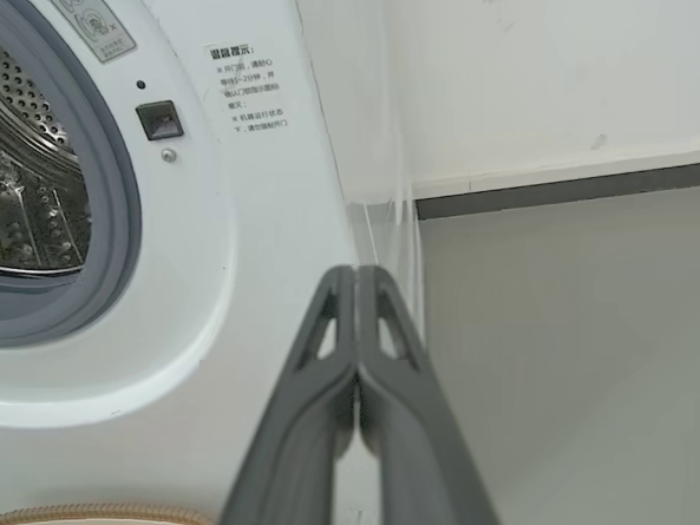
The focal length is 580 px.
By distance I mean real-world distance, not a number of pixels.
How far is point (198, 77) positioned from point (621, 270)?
0.72 m

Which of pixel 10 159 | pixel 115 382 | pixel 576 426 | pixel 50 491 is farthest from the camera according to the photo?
pixel 10 159

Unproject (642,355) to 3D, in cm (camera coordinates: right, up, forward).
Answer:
(36.1, -11.5, 72.2)

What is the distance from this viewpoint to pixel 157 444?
517 millimetres

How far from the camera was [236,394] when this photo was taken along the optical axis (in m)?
0.46

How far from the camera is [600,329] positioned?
0.77 meters

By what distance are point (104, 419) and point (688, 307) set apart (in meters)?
0.71

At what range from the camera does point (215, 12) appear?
0.28 meters

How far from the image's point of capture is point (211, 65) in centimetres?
29.9

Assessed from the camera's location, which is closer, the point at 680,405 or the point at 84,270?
the point at 84,270

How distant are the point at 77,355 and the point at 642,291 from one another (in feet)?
2.32

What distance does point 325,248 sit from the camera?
0.37 metres

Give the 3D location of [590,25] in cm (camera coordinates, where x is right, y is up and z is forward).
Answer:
(34.4, 34.0, 82.5)

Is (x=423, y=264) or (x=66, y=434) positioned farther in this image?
(x=423, y=264)

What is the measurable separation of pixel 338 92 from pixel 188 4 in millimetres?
110

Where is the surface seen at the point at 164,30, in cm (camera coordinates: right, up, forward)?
(-9.3, 11.7, 29.1)

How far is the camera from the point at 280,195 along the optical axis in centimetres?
34.5

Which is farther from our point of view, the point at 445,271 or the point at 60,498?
the point at 445,271

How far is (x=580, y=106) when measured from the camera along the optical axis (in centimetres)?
90.2

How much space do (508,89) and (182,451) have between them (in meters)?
0.70

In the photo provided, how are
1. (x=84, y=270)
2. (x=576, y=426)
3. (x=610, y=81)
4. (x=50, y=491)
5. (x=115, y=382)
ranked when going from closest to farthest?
(x=84, y=270) < (x=115, y=382) < (x=50, y=491) < (x=576, y=426) < (x=610, y=81)

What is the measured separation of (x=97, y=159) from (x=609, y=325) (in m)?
0.66

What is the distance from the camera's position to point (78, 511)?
0.54 meters
